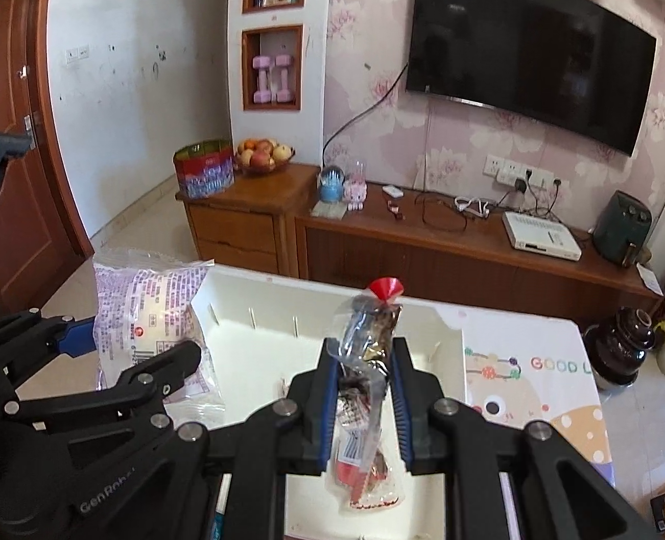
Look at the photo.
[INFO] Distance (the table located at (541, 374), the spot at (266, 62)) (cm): 138.2
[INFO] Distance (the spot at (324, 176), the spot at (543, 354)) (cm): 102.6
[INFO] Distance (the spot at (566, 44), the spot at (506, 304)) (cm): 109.6
